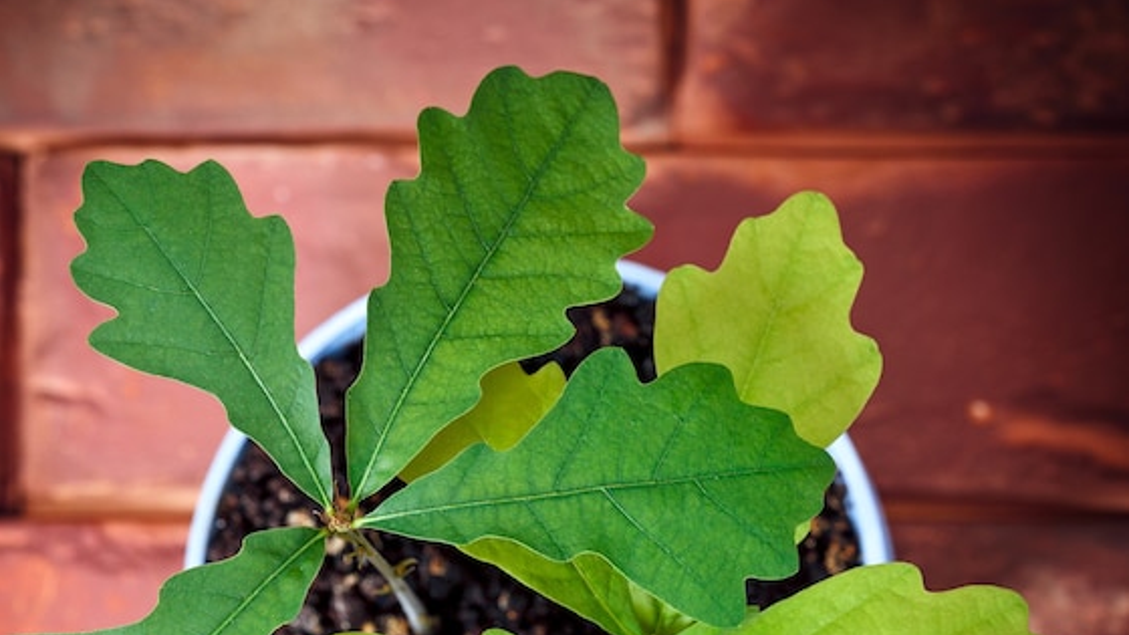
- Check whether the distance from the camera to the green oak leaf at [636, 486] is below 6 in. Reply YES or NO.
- NO
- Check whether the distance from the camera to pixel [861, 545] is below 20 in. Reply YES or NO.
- YES
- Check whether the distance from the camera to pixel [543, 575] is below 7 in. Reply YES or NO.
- NO
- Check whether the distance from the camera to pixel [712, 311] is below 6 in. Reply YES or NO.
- NO
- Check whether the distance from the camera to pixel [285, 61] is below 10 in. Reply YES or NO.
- NO
